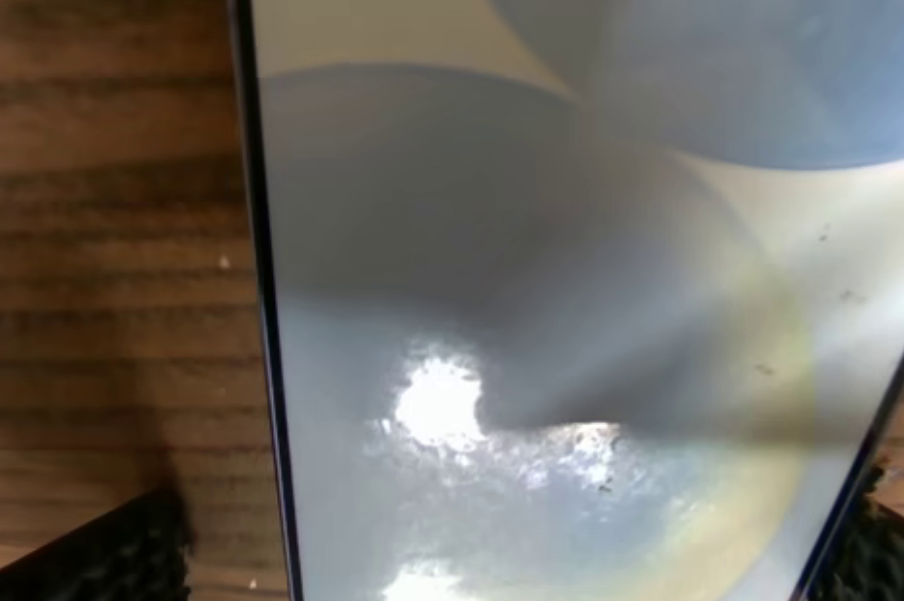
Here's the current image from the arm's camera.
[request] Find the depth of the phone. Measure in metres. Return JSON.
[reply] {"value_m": 0.065}
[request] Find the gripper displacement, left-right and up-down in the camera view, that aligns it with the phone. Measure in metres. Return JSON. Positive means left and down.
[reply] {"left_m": -0.016, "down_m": -0.056}
